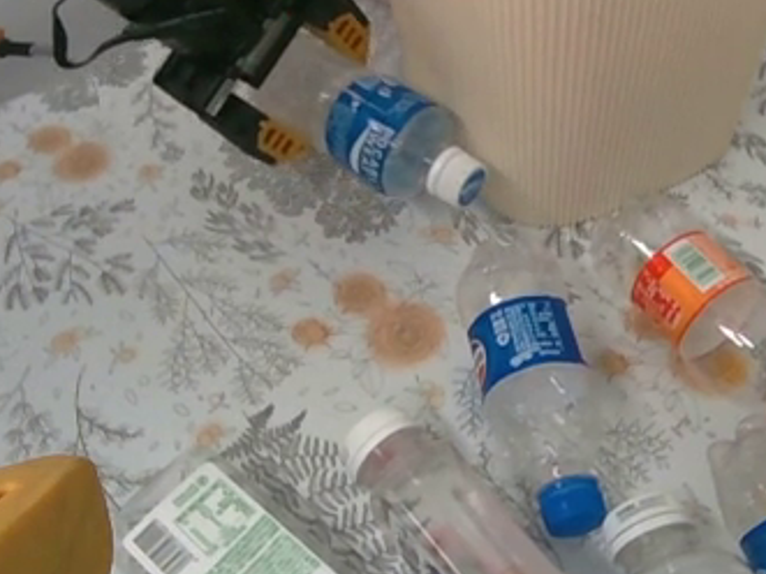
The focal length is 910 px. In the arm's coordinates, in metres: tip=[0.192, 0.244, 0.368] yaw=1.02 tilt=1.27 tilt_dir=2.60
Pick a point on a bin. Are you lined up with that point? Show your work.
Bin: at (632, 8)
Spot straight below the gripper: below the picture
Gap right in the picture ≈ 0.086 m
Gap up in the picture ≈ 0.349 m
Picture right, in the arm's axes = (cos(yaw), sin(yaw)) = (cos(1.02), sin(1.02)) = (0.523, 0.852)
Picture up, in the arm's axes = (-sin(yaw), cos(yaw)) = (-0.852, 0.523)
Move = gap right × picture right + gap up × picture up = 0.086 × (0.523, 0.852) + 0.349 × (-0.852, 0.523) = (-0.252, 0.256) m
Goal = tip + move = (0.192, 0.244) + (-0.252, 0.256) = (-0.060, 0.500) m
Distance to move = √((-0.252)² + 0.256²) = 0.359 m
Lined up (within 0.02 m)? 0.359 ≥ 0.02, so no
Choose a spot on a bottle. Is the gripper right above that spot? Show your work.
Bottle: at (385, 137)
Spot straight below the gripper: below the picture
Gap right in the picture ≈ -0.048 m
Gap up in the picture ≈ 0.348 m
Picture right, in the arm's axes = (cos(yaw), sin(yaw)) = (cos(1.02), sin(1.02)) = (0.523, 0.852)
Picture up, in the arm's axes = (-sin(yaw), cos(yaw)) = (-0.852, 0.523)
Move = gap right × picture right + gap up × picture up = -0.048 × (0.523, 0.852) + 0.348 × (-0.852, 0.523) = (-0.322, 0.141) m
Goal = tip + move = (0.192, 0.244) + (-0.322, 0.141) = (-0.130, 0.385) m
Distance to move = √((-0.322)² + 0.141²) = 0.352 m
Lined up (within 0.02 m)? 0.352 ≥ 0.02, so no
